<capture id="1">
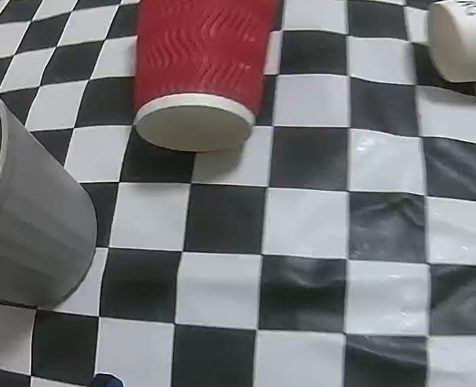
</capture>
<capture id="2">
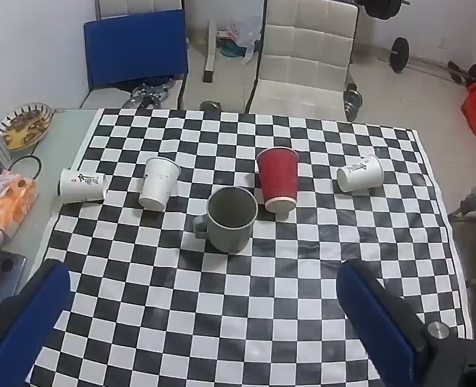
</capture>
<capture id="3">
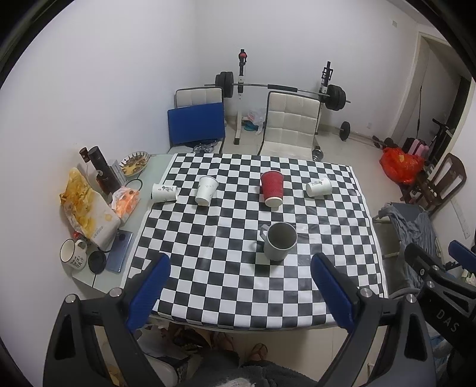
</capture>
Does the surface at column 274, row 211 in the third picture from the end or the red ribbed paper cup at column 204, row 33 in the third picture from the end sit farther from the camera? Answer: Given the surface at column 274, row 211 in the third picture from the end and the red ribbed paper cup at column 204, row 33 in the third picture from the end, the farther one from the lens is the surface at column 274, row 211 in the third picture from the end.
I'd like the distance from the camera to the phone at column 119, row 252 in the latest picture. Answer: In camera coordinates, the phone at column 119, row 252 in the latest picture has a depth of 48.9 cm.
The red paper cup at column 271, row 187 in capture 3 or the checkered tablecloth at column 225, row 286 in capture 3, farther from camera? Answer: Ranking the red paper cup at column 271, row 187 in capture 3 and the checkered tablecloth at column 225, row 286 in capture 3 by depth, the farther comes out as the red paper cup.
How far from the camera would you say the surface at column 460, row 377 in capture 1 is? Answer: The camera sees the surface at column 460, row 377 in capture 1 at a depth of 17.2 cm.
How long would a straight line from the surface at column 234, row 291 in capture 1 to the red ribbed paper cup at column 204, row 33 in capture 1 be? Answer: Taking depth into account, the surface at column 234, row 291 in capture 1 and the red ribbed paper cup at column 204, row 33 in capture 1 are 12.6 cm apart.
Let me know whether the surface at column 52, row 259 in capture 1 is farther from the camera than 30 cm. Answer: no
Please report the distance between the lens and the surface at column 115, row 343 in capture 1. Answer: The z-distance from the camera to the surface at column 115, row 343 in capture 1 is 20.0 cm.
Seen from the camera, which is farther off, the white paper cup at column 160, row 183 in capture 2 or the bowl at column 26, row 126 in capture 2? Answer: When the white paper cup at column 160, row 183 in capture 2 and the bowl at column 26, row 126 in capture 2 are compared by camera distance, the farther is the bowl.
